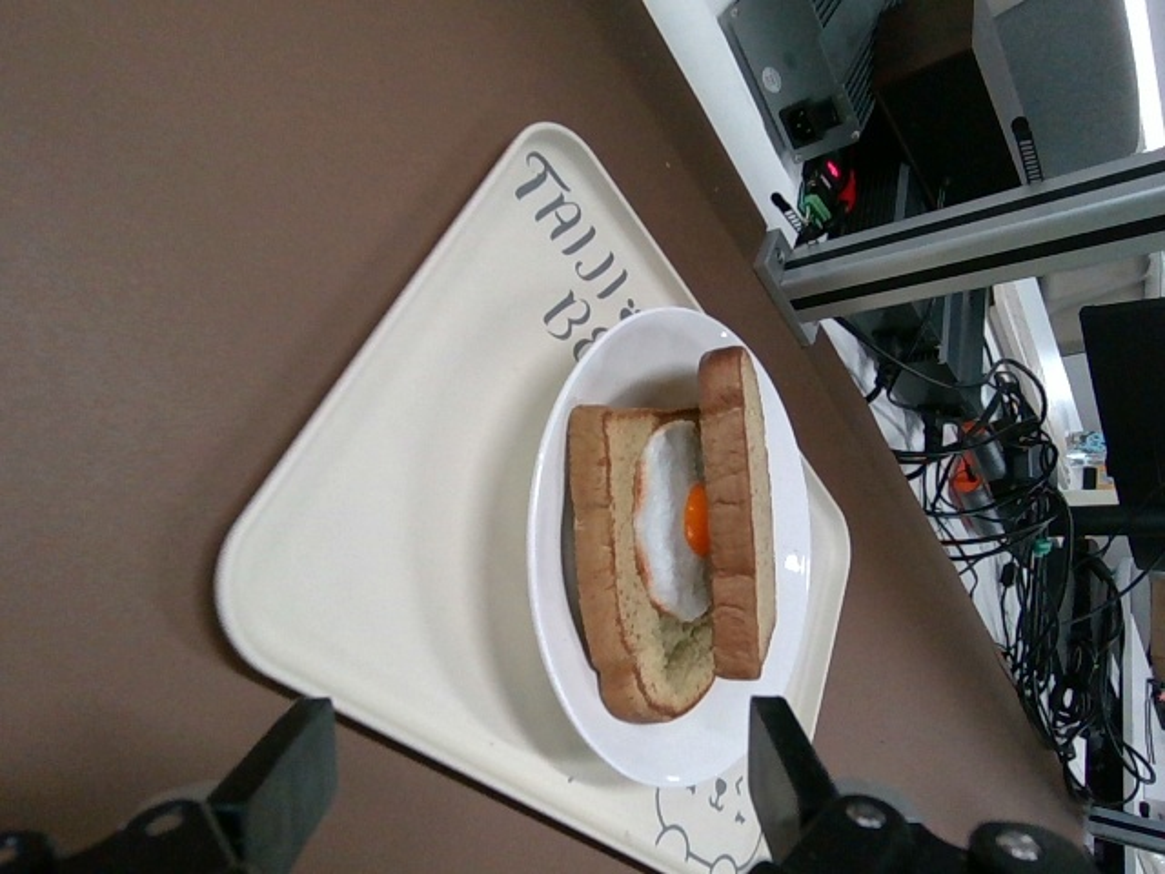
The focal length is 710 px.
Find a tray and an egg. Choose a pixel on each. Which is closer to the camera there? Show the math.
Tray: at (370, 583), depth ≈ 24.4 cm
Egg: at (668, 519), depth ≈ 30.6 cm
Compare the depths: 24.4 < 30.6
Closer: tray
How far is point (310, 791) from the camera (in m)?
0.137
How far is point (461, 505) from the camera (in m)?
0.277
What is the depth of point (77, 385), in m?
0.190
